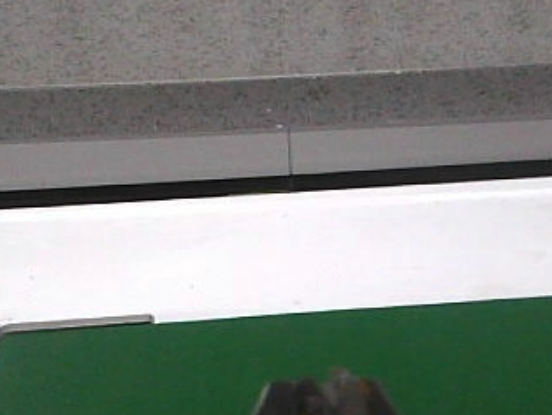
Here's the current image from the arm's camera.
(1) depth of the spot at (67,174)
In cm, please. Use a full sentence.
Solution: The picture puts the spot at (67,174) at a depth of 62.1 centimeters.
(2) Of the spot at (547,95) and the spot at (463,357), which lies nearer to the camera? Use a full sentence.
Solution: Of the spot at (463,357) and the spot at (547,95), the one nearer the lens is the spot at (463,357).
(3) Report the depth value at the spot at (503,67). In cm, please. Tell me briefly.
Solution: The scene depth at the spot at (503,67) is 56.6 centimeters.
